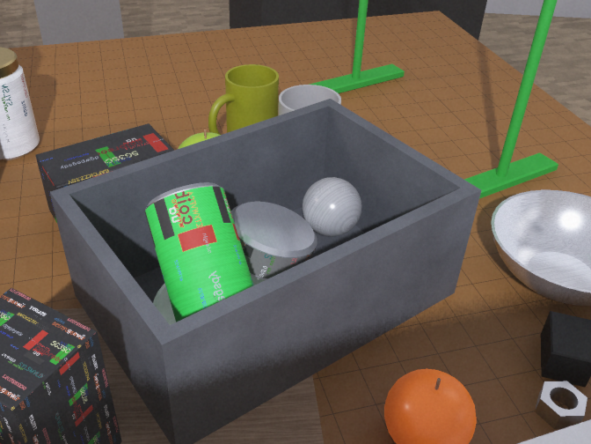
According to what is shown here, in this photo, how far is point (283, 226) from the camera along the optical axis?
585 mm

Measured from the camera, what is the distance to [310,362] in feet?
1.70

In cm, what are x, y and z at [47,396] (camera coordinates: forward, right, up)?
(37.5, -14.9, -10.5)

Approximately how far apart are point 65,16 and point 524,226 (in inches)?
59.76

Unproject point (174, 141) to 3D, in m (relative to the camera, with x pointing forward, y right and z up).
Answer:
(0.819, -0.157, 0.104)

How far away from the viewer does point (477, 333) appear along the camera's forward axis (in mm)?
577

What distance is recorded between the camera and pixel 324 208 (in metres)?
0.59

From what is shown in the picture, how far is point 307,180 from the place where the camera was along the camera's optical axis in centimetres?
69.3

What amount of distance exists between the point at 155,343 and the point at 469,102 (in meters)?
0.67

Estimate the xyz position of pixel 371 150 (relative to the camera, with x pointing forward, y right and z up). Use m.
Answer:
(0.623, 0.074, 0.070)

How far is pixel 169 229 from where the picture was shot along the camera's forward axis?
477 millimetres

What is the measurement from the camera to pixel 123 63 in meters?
1.00

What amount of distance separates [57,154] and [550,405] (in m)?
0.51

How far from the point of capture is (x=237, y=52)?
1047mm

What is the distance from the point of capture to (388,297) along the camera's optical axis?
1.778 ft

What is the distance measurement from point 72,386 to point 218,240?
14.7cm

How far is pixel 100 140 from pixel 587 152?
0.60 meters

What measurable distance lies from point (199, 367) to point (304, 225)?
208mm
